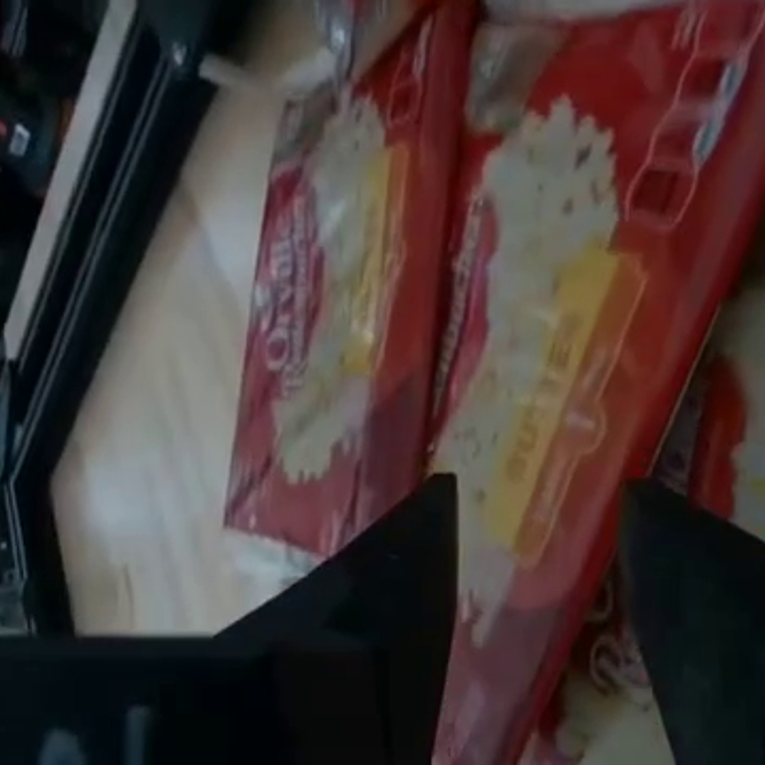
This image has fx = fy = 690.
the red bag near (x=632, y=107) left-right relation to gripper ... right
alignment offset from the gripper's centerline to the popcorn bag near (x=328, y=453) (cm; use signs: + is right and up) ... [-5.6, -3.0]
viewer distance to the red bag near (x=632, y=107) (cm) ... 13.8
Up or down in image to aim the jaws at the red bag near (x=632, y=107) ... up
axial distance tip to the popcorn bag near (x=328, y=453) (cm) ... 8.3
